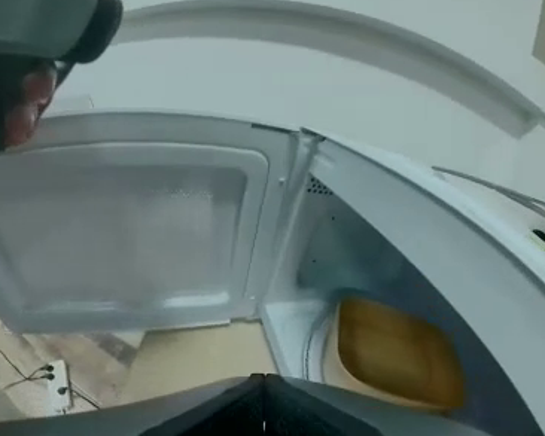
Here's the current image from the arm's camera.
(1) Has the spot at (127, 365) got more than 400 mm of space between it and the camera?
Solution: Yes.
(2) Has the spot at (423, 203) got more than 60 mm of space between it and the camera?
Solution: Yes.
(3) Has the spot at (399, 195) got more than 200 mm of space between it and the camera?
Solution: No.
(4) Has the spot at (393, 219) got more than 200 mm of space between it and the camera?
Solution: No.
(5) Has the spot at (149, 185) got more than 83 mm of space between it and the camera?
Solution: Yes.
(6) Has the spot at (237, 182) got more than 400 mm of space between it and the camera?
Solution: No.
